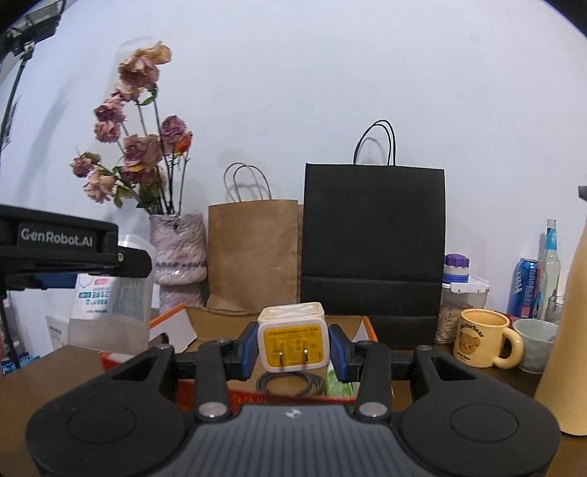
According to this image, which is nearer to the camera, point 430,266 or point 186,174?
point 430,266

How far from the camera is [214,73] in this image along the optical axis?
56.3 centimetres

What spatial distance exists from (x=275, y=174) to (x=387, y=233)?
0.28m

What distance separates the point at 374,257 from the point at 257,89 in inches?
18.69

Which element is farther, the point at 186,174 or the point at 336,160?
the point at 186,174

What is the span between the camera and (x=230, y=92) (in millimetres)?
565

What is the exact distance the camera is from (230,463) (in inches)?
1.54

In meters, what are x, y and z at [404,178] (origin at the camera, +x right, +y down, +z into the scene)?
(0.189, -0.148, 0.427)

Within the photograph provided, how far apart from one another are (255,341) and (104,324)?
11.1 cm

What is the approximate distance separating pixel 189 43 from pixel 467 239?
915mm

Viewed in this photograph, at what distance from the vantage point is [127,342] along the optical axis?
0.15m

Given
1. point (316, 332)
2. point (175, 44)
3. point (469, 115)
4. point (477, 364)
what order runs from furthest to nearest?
point (175, 44) → point (469, 115) → point (477, 364) → point (316, 332)

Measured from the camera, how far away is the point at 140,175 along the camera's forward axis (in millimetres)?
433

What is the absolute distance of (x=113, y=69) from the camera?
62.2 centimetres

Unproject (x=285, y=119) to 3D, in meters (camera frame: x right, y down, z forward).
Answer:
(-0.021, -0.329, 0.553)

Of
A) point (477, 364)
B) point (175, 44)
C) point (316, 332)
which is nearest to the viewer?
point (316, 332)

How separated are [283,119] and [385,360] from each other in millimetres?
596

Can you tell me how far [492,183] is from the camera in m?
0.48

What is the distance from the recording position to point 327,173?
45.6 cm

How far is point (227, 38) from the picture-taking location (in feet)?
1.77

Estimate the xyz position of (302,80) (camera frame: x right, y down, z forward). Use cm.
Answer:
(1.8, -43.0, 52.9)

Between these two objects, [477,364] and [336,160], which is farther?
[336,160]

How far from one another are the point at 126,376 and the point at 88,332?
0.12m
